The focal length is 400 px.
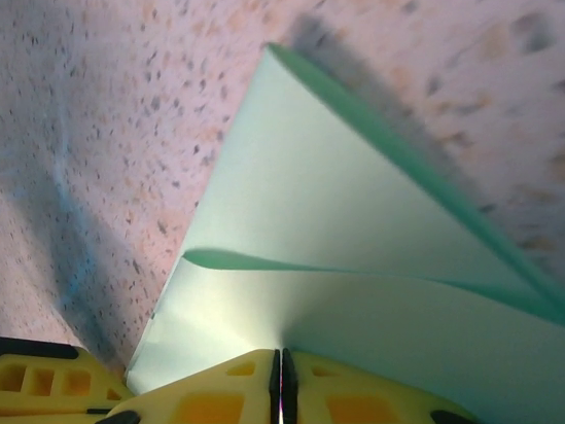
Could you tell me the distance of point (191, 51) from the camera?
0.292ft

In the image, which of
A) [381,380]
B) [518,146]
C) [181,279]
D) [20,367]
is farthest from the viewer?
[20,367]

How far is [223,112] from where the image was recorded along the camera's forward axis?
87mm

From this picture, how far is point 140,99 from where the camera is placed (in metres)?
0.107

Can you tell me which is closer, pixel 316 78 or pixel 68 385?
pixel 316 78

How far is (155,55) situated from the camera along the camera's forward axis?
98 millimetres

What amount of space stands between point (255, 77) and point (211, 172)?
0.027 m

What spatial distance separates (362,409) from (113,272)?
112mm

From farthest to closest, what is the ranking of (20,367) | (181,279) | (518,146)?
1. (20,367)
2. (181,279)
3. (518,146)

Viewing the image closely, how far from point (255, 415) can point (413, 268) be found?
3.4cm

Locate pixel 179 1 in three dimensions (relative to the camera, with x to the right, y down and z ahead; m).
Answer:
(-0.022, -0.046, 0.088)

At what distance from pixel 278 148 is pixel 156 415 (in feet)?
0.162

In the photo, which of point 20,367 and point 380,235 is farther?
point 20,367

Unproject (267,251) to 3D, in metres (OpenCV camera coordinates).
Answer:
(-0.003, 0.008, 0.086)

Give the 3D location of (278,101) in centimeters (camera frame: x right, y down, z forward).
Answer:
(-0.1, -2.0, 7.3)

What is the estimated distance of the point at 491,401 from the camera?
6.2cm

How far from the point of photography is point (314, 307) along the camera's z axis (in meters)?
0.080

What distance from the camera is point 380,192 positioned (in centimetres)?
6.5

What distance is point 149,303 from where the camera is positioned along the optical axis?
135 millimetres

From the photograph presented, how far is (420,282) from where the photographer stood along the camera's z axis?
0.065 metres

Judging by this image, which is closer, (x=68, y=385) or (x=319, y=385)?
(x=319, y=385)

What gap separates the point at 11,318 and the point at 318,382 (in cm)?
32.8

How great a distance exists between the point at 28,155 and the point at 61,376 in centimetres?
9.9
